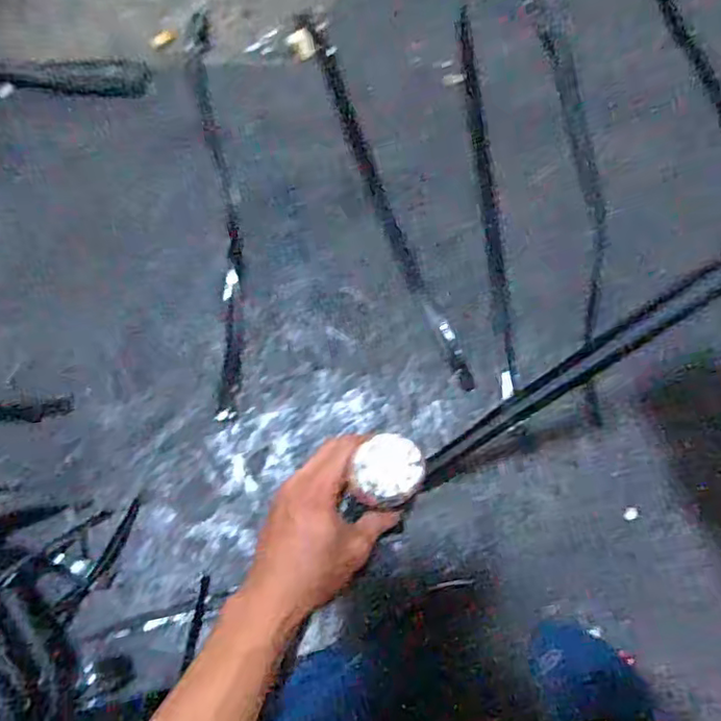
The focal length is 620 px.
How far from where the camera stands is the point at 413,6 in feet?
2.312

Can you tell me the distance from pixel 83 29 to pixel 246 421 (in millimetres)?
458

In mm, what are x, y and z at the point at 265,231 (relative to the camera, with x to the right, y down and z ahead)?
(-96, -130, 632)

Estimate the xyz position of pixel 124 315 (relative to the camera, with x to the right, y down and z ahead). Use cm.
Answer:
(-23.6, -4.5, 62.3)

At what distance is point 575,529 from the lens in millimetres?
578

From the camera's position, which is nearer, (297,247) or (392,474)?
(392,474)

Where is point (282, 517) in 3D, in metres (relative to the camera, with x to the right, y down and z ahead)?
(-0.055, 0.110, 0.436)

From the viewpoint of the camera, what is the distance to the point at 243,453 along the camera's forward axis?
1.888 feet

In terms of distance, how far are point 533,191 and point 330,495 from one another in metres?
0.392

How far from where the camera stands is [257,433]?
1.900 feet

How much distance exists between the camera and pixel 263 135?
64.4 cm

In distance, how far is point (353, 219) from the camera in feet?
2.113

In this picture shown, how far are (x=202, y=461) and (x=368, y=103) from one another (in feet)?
1.324

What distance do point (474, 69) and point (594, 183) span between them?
17.8 centimetres

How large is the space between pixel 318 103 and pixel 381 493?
1.414 ft

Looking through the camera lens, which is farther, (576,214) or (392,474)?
(576,214)

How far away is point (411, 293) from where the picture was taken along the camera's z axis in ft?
2.054

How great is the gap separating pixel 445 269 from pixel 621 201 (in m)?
0.194

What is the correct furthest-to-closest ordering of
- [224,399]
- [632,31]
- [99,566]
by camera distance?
[632,31]
[224,399]
[99,566]

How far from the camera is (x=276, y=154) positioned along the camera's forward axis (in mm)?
644

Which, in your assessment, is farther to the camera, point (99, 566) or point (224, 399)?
point (224, 399)

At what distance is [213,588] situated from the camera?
0.539m

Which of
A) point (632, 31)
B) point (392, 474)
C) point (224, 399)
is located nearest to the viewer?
point (392, 474)
